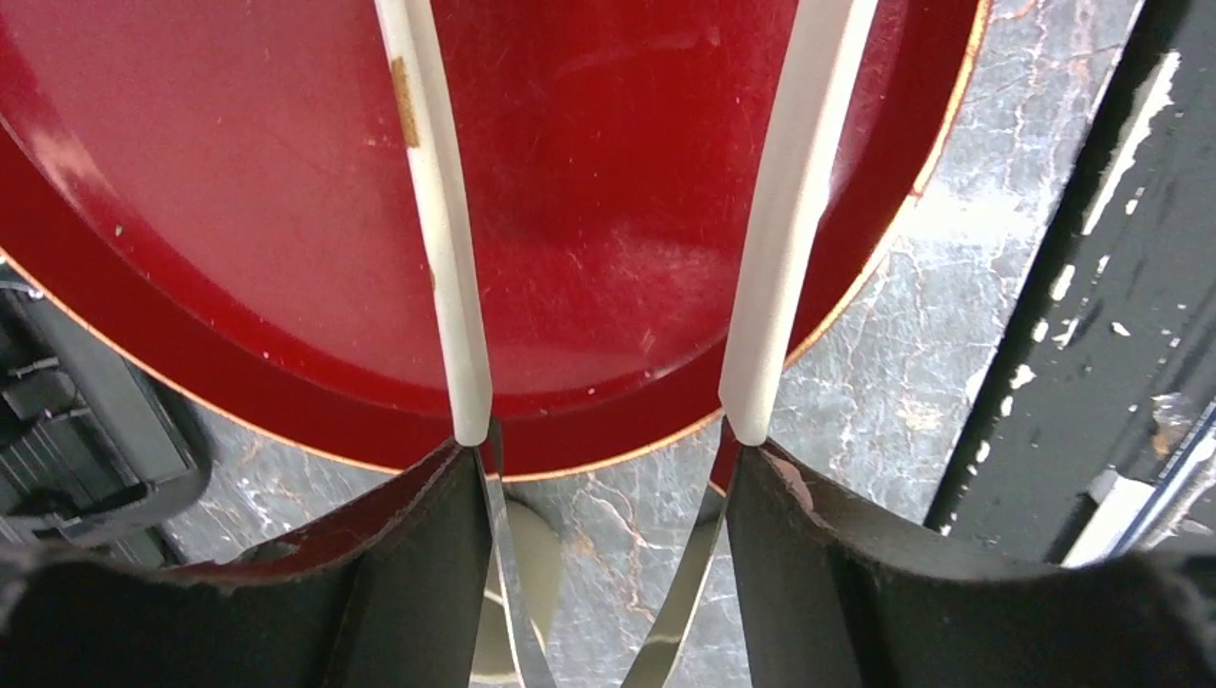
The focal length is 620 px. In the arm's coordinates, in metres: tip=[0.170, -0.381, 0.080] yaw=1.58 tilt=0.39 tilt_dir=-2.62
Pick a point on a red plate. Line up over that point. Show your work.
Red plate: at (200, 115)
Spot straight below the gripper: (647, 305)
Error right in the picture ≈ -0.141 m
Error up in the picture ≈ 0.055 m
Picture right, in the arm's axes = (cos(yaw), sin(yaw)) = (cos(1.58), sin(1.58)) = (-0.009, 1.000)
Picture up, in the arm's axes = (-sin(yaw), cos(yaw)) = (-1.000, -0.009)
Move = error right × picture right + error up × picture up = -0.141 × (-0.009, 1.000) + 0.055 × (-1.000, -0.009) = (-0.054, -0.141) m
New position = tip + move = (0.170, -0.381) + (-0.054, -0.141) = (0.116, -0.522) m
Distance to move = √((-0.054)² + (-0.141)²) = 0.151 m
Lined up before moving (within 0.02 m)? 0.151 ≥ 0.02, so no
